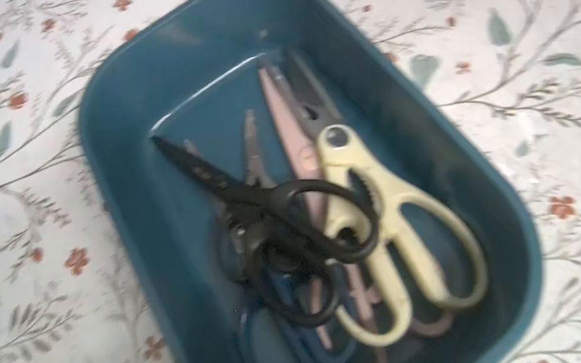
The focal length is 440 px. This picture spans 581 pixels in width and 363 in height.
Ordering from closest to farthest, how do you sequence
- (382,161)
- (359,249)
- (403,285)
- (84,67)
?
(359,249) → (403,285) → (382,161) → (84,67)

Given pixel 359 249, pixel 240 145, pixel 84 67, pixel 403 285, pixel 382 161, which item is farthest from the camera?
pixel 84 67

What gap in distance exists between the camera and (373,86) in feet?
0.835

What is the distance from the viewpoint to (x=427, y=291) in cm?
23.3

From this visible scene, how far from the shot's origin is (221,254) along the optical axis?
26.8cm

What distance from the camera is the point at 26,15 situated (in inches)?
15.01

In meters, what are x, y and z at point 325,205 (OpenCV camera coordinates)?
(0.020, 0.012, 0.257)

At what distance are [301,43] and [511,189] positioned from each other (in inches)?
6.53

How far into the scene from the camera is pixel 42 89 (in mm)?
347

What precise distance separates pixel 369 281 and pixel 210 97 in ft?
0.535

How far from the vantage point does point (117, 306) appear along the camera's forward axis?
274 millimetres

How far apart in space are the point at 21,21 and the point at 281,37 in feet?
0.837

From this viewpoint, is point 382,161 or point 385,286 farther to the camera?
point 382,161

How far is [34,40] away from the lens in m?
0.368

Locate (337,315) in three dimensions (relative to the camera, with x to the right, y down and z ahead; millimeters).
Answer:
(23, 63, 229)

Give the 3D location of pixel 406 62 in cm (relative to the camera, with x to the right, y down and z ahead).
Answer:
(8.1, -7.9, 30.9)

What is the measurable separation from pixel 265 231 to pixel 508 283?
0.122 metres

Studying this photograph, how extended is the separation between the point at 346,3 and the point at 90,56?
215 millimetres

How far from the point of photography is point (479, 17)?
1.029 feet

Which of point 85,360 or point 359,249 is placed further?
point 85,360

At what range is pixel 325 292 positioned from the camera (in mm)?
249

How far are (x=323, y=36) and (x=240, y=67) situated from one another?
74 millimetres

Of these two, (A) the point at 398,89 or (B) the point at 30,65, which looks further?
(B) the point at 30,65
